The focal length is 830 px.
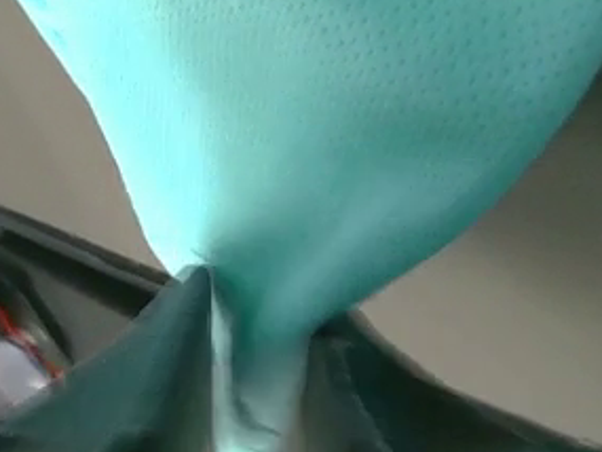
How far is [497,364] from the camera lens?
170mm

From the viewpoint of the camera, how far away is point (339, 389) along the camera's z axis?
91 mm

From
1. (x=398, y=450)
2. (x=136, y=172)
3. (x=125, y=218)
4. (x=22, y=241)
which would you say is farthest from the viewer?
(x=22, y=241)

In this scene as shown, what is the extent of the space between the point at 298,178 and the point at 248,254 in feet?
0.05

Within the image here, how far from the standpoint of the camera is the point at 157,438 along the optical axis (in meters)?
0.07

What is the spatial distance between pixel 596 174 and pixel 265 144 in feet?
0.16

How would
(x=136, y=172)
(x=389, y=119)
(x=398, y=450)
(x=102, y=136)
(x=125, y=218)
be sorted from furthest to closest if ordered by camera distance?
(x=125, y=218) → (x=102, y=136) → (x=136, y=172) → (x=389, y=119) → (x=398, y=450)

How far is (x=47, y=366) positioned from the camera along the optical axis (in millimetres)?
521

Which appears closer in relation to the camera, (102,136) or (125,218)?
(102,136)

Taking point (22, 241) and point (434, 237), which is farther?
point (22, 241)

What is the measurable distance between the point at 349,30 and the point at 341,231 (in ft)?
0.09

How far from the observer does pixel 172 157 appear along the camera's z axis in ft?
0.38

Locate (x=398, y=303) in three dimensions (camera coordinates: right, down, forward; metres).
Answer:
(0.021, 0.017, 0.183)

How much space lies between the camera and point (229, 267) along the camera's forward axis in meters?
0.12

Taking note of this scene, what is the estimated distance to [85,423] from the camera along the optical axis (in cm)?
7.9

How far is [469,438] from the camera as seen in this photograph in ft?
0.25

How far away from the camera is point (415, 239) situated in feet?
0.34

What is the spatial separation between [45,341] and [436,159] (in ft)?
1.37

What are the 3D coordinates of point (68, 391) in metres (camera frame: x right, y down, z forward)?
(-0.025, 0.018, 0.090)

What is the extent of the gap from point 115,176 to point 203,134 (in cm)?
15.4

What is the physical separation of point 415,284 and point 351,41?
0.09 m

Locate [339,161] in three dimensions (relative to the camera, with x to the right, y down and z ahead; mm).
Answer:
(5, -8, 99)

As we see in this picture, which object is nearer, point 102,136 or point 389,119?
point 389,119
